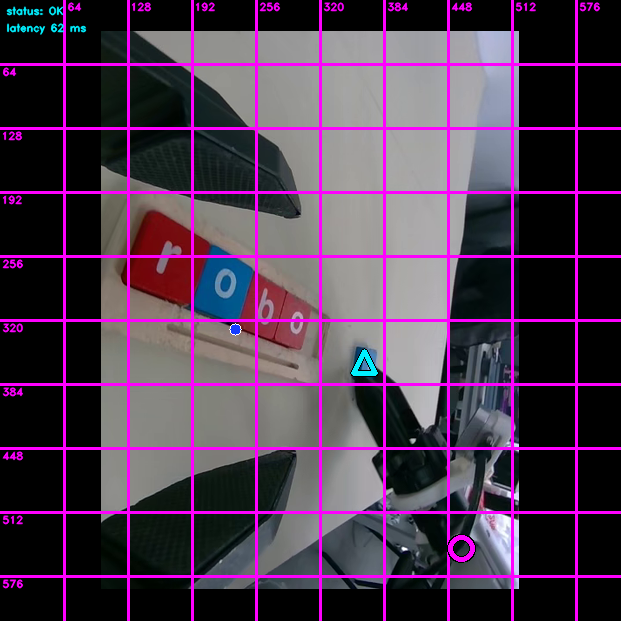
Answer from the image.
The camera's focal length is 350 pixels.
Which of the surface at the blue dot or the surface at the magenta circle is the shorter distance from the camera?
The surface at the blue dot
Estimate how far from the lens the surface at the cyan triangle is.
Approx. 12.1 inches
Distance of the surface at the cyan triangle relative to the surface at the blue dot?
Approx. 6.3 inches
